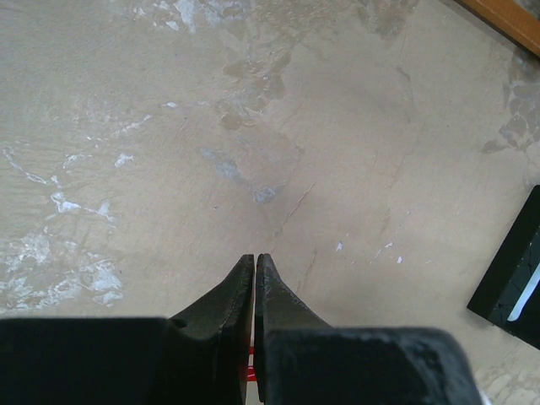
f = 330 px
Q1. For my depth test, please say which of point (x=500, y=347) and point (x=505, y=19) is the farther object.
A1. point (x=500, y=347)

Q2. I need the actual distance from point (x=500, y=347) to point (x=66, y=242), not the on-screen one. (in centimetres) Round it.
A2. 48

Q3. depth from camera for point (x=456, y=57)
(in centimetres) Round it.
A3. 30

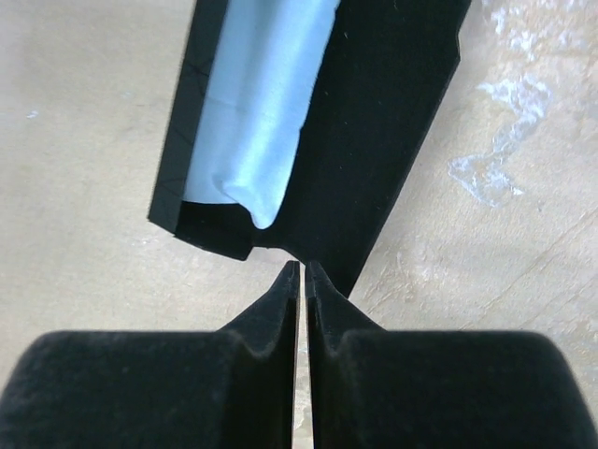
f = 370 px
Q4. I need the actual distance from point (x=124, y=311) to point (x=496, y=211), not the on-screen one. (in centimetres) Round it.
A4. 22

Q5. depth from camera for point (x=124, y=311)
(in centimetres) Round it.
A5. 22

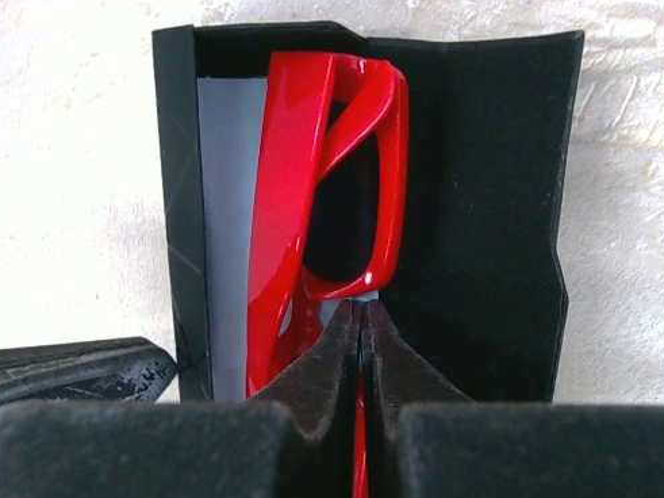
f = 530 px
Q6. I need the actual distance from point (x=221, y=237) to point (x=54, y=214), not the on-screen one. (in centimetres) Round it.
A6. 9

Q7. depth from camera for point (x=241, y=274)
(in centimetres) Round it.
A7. 15

